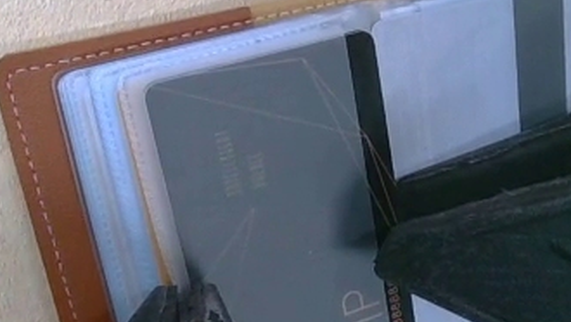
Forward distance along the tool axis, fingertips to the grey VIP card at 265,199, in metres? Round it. 0.02 m
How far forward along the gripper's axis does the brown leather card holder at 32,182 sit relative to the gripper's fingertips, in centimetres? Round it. 2 cm
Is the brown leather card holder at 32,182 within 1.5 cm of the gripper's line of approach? no
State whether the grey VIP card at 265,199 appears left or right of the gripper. right
